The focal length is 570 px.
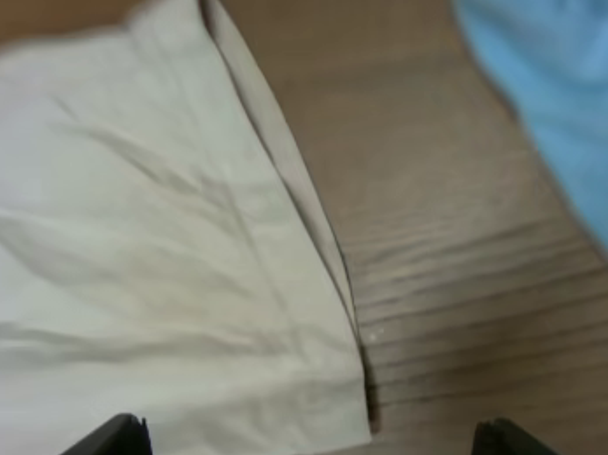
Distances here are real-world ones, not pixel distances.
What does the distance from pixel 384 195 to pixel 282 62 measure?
0.09 meters

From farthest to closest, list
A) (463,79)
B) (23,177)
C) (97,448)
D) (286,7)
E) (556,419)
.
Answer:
(23,177) → (286,7) → (463,79) → (556,419) → (97,448)

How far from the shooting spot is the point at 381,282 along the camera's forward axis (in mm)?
279

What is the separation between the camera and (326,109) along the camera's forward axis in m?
0.29

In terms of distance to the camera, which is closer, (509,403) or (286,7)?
(509,403)

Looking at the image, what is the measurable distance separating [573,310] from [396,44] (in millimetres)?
154

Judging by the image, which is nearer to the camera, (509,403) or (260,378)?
(509,403)

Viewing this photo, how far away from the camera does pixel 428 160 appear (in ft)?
0.92

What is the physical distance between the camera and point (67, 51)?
340mm

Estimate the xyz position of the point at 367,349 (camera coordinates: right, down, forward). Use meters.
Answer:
(0.031, 0.060, 0.278)

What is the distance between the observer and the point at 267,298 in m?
0.29

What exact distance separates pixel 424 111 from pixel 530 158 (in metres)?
0.06

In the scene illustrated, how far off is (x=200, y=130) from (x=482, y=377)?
193 millimetres

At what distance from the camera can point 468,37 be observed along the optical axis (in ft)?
0.90

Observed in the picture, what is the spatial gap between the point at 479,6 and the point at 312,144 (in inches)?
4.02

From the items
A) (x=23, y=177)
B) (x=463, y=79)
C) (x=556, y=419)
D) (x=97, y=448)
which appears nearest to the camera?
(x=97, y=448)

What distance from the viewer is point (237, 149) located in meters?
0.31

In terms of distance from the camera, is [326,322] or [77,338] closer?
[326,322]

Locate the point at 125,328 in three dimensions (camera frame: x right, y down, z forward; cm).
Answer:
(-9.9, 5.6, 31.4)

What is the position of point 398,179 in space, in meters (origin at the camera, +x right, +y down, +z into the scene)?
(0.047, -0.024, 0.282)

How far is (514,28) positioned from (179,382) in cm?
24.0

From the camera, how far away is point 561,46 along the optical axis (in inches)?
9.62

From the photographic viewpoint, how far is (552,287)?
258 millimetres
